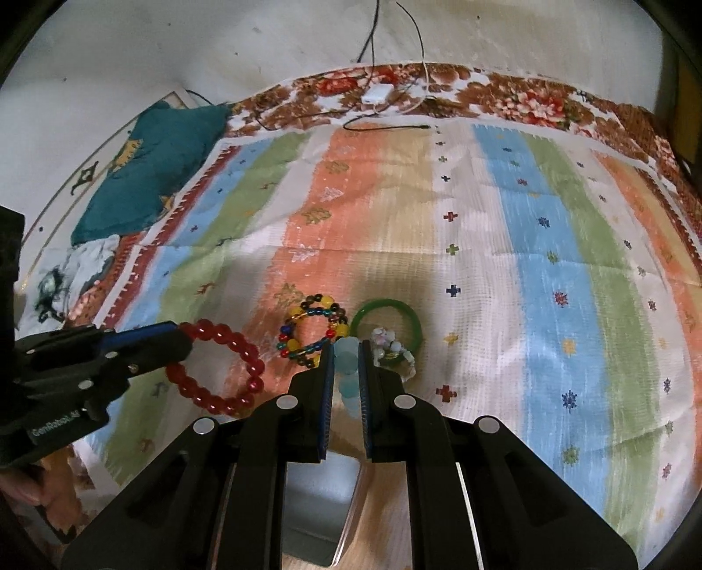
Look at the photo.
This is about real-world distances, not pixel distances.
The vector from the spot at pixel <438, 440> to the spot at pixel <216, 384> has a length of 0.278 meters.
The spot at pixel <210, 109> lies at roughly 0.718 meters from the camera.
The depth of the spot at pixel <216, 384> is 0.265 meters.
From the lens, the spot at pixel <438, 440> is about 0.060 meters away.
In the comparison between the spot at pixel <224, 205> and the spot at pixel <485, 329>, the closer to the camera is the spot at pixel <485, 329>.
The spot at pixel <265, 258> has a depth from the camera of 0.367 meters.
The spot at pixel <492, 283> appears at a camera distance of 0.274 meters.
